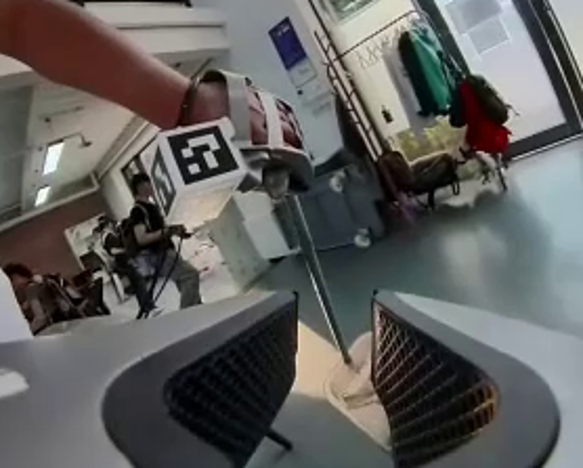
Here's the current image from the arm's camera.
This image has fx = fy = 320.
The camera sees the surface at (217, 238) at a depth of 3.50 meters.
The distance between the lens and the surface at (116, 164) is 4.68 meters.
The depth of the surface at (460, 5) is 1.66 meters.
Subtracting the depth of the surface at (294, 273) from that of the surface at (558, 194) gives -1.21 meters.
